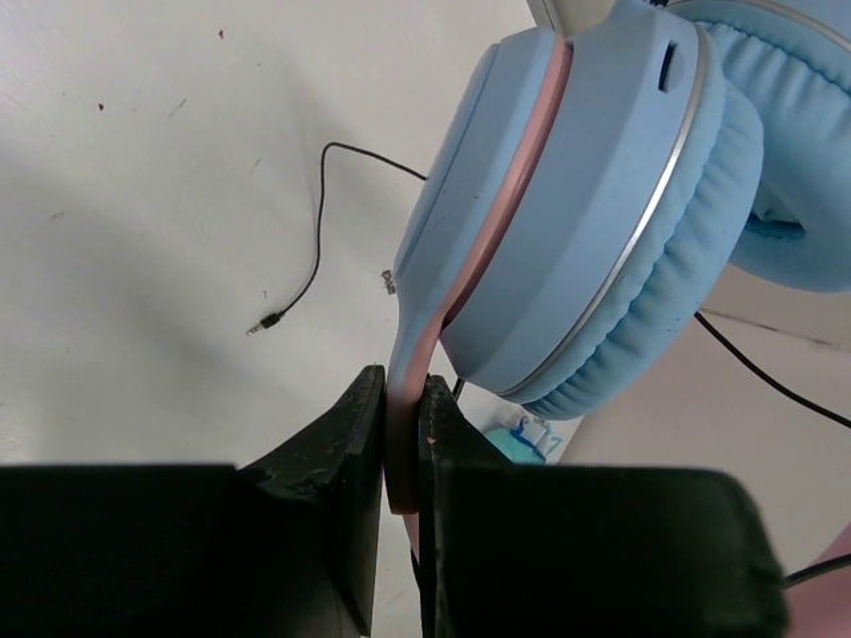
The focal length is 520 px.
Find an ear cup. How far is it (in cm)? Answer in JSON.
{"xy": [681, 253], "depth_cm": 9.3}
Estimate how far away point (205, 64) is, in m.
0.344
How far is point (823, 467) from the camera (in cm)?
72.2
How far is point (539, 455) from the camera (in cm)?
72.9
